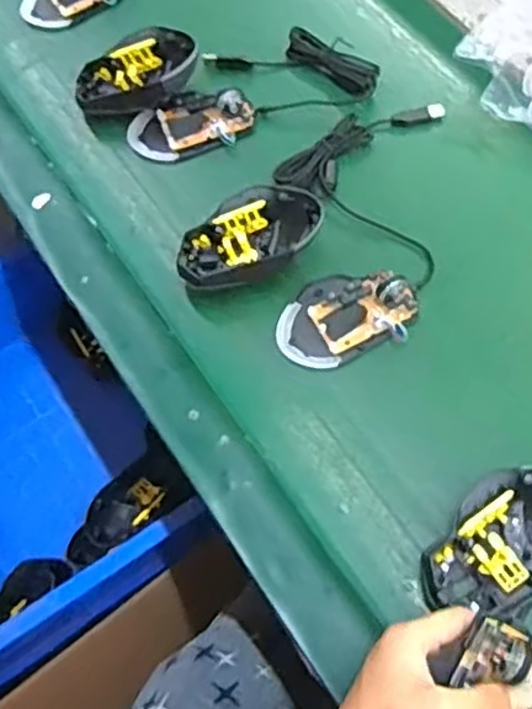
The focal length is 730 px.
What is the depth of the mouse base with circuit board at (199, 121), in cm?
65.7
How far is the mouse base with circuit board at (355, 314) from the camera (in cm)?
57.2
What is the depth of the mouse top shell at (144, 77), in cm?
66.9
